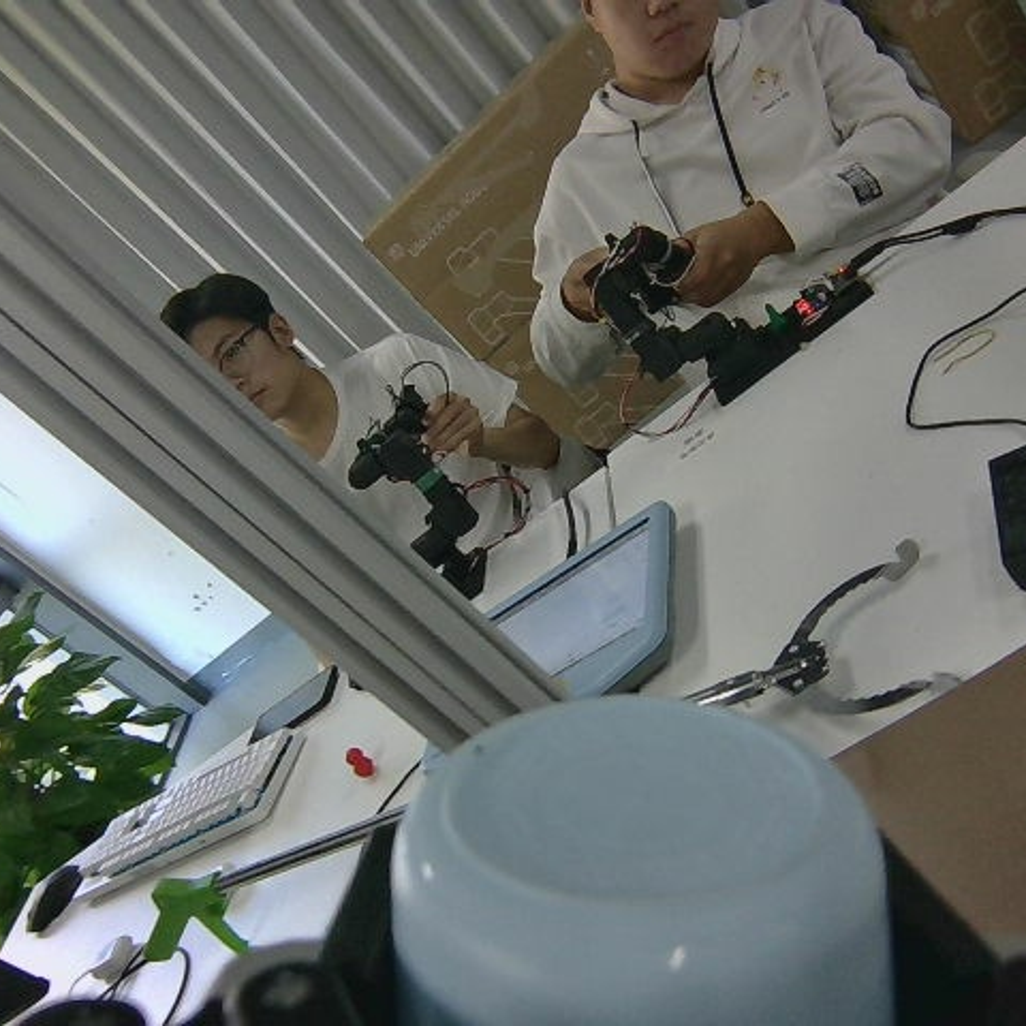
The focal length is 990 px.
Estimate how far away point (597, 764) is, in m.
0.13
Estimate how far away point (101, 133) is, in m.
3.14
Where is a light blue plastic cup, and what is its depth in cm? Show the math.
Location: (629, 860)
Endpoints: (394, 861), (881, 861)
Size in pixels = 881 - 394 = 487 px
Actual size ≈ 5.8 cm
Distance = focal length × actual size / size in pixels = 990 × 5.8 / 487 = 11.8 cm
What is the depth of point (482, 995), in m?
0.10
